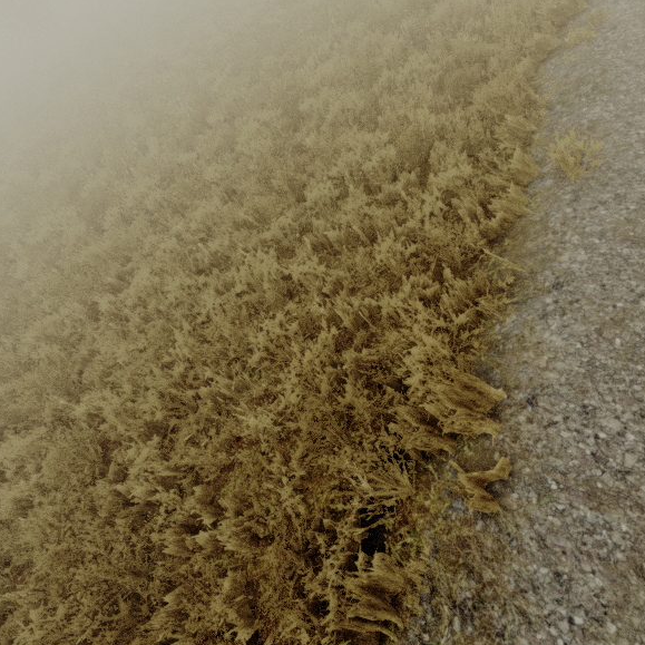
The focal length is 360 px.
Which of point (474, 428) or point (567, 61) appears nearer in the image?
point (474, 428)

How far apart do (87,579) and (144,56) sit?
17169mm

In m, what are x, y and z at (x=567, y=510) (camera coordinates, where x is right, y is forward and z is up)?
(1.44, 2.07, -1.11)

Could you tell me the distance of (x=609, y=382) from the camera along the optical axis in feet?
7.60

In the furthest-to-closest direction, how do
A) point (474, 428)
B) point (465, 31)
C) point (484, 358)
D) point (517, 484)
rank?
1. point (465, 31)
2. point (484, 358)
3. point (474, 428)
4. point (517, 484)

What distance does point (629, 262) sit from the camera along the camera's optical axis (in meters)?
2.67

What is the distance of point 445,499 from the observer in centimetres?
260

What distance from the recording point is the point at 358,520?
2.92 metres

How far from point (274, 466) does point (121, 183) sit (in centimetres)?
818

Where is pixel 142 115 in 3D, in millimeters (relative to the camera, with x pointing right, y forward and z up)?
(-4838, 9640, 5578)

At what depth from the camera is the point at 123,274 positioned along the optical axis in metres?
6.14

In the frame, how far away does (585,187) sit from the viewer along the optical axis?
318 cm

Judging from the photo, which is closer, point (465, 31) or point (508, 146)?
point (508, 146)

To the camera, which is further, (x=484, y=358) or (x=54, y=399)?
(x=54, y=399)

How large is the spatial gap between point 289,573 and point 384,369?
6.13ft

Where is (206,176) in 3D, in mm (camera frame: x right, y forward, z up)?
(-2089, 6482, 2648)

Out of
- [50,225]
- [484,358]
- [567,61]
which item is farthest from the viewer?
[50,225]

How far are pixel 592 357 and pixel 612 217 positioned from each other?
4.41ft

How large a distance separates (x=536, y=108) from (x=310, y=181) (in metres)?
3.10

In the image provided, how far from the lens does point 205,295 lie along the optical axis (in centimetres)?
446

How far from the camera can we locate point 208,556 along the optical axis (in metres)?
3.29

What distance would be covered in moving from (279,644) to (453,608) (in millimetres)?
1441

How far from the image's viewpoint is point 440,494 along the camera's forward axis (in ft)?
8.74
